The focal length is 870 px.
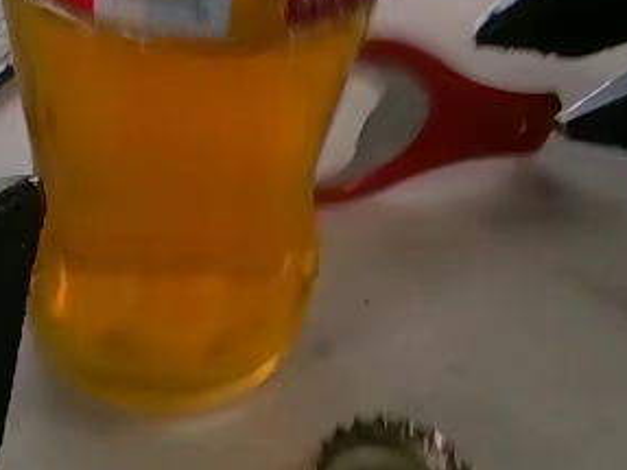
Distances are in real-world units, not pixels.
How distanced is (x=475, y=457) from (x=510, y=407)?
0.60 inches

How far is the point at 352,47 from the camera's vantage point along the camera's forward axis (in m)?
0.137

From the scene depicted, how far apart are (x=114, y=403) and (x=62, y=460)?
15 millimetres

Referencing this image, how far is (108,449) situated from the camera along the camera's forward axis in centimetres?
15.2

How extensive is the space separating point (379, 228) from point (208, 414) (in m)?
0.065

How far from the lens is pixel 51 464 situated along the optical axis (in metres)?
0.148

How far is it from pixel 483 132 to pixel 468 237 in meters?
0.038

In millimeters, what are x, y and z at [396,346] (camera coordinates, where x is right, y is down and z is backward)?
(17, 22, -179)

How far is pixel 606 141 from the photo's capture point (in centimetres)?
20.4

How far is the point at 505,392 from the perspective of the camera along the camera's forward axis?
17.2 centimetres

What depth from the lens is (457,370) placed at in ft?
0.575

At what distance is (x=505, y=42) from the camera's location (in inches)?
9.74

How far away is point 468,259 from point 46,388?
0.096 metres

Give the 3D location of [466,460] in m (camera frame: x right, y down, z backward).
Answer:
(0.027, 0.039, -0.158)

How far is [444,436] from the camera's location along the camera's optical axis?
0.531 feet

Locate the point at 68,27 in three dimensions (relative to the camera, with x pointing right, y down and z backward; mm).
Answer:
(-35, -30, -121)

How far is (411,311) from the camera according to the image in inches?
7.36
